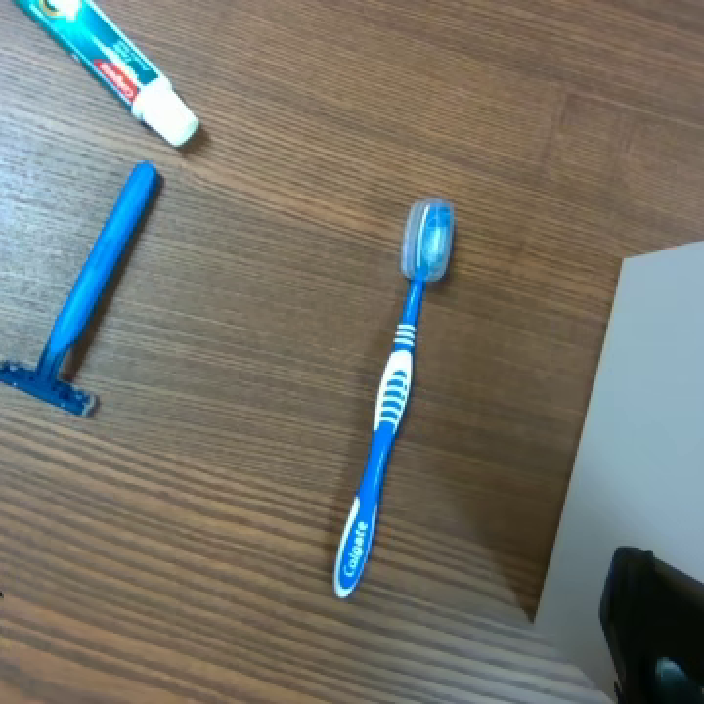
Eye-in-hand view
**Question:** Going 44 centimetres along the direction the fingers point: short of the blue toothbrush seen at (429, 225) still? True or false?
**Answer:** false

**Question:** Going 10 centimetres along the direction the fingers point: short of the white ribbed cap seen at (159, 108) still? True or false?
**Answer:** true

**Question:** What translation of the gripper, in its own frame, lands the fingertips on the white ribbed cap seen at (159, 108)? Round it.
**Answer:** left 6 centimetres, up 5 centimetres, forward 22 centimetres

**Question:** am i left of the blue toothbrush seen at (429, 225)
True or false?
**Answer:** true

